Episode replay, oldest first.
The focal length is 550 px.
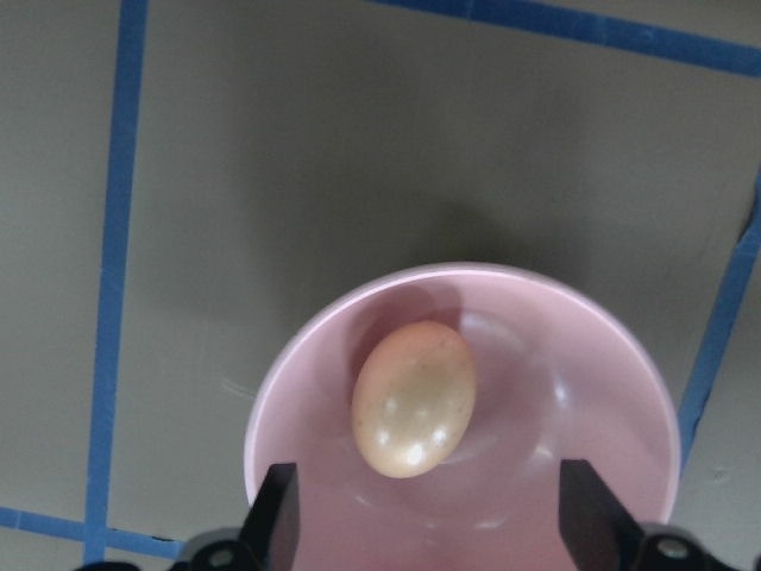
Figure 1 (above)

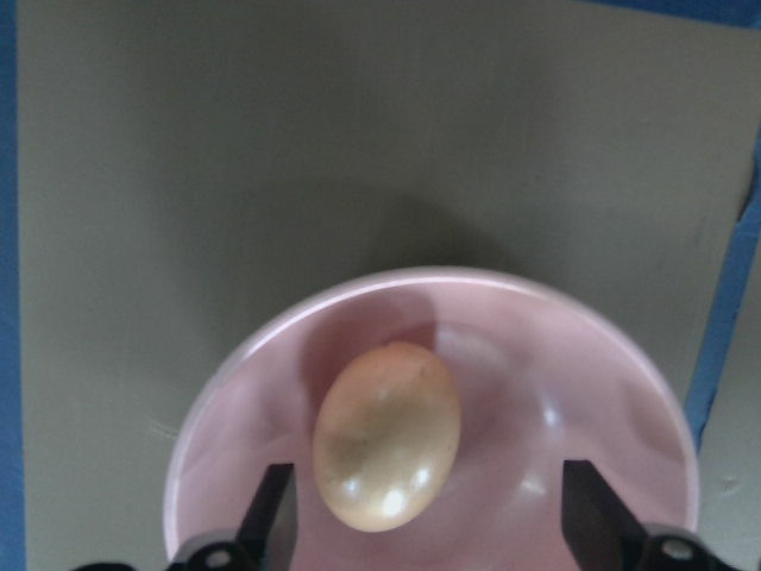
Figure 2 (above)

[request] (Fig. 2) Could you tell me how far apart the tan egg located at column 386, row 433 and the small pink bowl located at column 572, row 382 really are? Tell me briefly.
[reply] 2.2in
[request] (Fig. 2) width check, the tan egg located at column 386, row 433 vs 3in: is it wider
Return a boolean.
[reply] false
